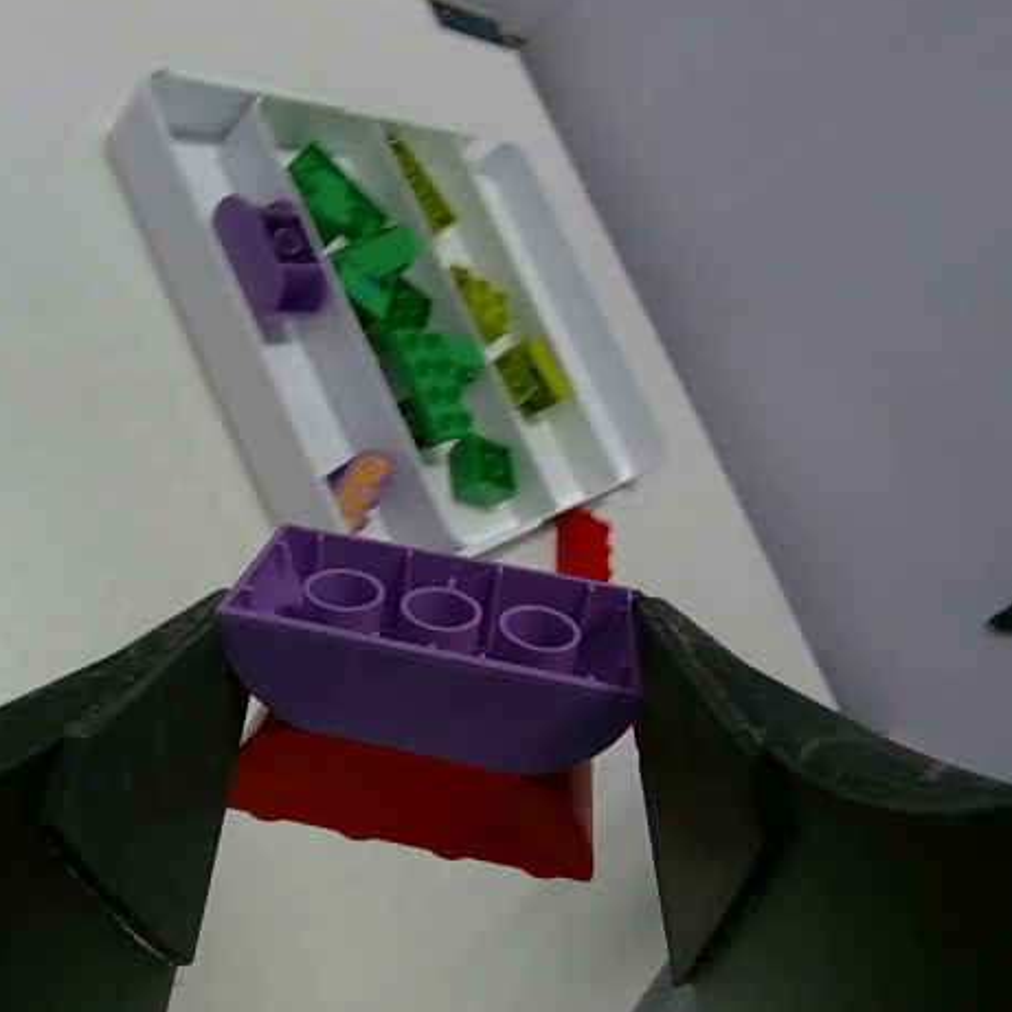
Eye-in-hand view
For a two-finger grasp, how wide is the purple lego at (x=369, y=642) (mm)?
About 33 millimeters.
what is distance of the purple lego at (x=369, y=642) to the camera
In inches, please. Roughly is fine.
About 5 inches.
